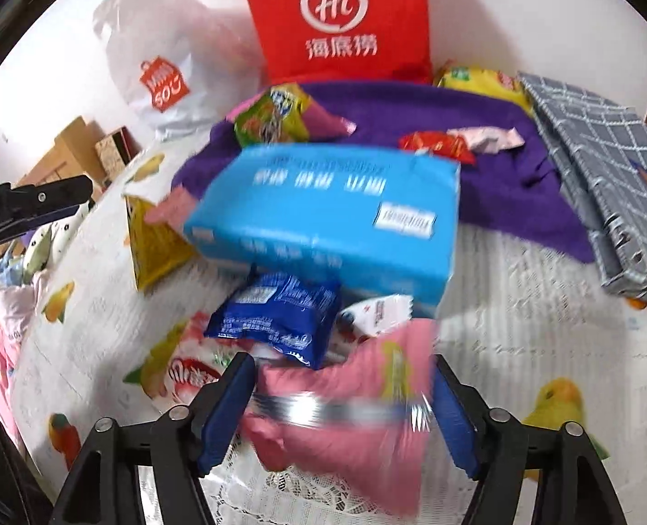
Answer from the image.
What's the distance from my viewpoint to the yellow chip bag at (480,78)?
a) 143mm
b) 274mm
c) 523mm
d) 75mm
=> b
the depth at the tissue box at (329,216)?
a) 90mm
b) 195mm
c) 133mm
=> c
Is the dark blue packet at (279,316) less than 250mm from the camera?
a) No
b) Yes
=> b
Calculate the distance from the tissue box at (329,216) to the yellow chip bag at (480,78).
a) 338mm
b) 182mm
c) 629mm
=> a
